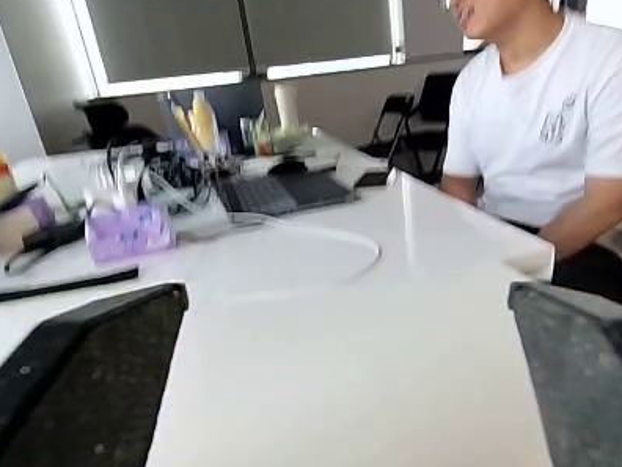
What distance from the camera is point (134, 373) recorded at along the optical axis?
8.2cm

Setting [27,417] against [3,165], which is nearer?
[27,417]

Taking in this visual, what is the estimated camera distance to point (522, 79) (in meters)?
0.90

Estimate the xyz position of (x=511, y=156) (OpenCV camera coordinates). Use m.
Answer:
(0.410, -0.158, 0.952)

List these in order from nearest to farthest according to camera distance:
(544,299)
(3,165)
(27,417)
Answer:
(27,417)
(544,299)
(3,165)

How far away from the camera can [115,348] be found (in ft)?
0.25

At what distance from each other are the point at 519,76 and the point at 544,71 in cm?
4.8

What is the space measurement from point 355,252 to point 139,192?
17.79 inches

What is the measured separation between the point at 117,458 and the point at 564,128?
0.96m

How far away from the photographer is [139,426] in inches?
3.24

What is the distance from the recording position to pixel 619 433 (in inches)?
2.27

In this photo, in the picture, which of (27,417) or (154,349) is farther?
(154,349)

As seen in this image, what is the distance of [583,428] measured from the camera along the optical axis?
6.6 centimetres

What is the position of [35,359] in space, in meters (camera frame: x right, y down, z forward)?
(-0.037, 0.017, 0.068)

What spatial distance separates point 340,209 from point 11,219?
0.55m

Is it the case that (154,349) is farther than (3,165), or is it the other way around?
(3,165)

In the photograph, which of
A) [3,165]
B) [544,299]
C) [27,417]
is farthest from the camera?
[3,165]

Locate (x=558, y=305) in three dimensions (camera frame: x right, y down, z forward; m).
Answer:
(0.041, 0.012, 0.076)

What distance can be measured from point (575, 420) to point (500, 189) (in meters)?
1.01

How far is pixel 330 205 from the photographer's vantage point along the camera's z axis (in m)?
0.89

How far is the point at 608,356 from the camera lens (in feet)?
0.20

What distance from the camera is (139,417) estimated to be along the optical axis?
83 mm

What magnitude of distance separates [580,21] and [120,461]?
1.04 meters
